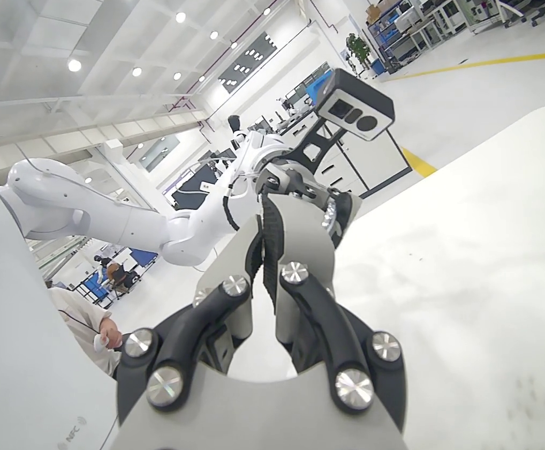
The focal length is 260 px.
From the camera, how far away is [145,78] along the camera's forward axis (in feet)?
14.85

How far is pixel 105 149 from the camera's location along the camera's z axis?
14.690 feet

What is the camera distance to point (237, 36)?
540.8cm

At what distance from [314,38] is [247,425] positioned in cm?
670.8

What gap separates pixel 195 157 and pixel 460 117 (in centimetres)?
460.9

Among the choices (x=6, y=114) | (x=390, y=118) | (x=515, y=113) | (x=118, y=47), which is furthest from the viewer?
(x=118, y=47)

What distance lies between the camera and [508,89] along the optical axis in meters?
1.96

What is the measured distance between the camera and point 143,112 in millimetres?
5249

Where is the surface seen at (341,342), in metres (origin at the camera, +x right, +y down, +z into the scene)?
(0.018, 0.031, 0.070)

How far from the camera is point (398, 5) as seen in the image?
427.0 cm

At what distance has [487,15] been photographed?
10.815 feet

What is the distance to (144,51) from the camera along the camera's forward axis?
12.622 feet

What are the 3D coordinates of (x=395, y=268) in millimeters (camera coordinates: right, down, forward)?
(199, 67, 427)

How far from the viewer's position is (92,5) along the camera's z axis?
2541 millimetres

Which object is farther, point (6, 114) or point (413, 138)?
point (6, 114)

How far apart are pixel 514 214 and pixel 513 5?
4.48 m

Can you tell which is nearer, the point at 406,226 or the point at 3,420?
the point at 3,420

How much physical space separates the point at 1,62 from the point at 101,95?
5.717 feet

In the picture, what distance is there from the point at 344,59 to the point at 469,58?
9.360 ft

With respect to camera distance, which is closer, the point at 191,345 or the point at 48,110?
the point at 191,345

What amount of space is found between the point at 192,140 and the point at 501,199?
5784 millimetres

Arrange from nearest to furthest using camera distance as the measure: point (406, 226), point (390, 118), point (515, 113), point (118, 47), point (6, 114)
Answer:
point (390, 118), point (406, 226), point (515, 113), point (6, 114), point (118, 47)

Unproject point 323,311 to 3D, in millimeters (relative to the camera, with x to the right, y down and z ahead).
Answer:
(15, 25, 78)
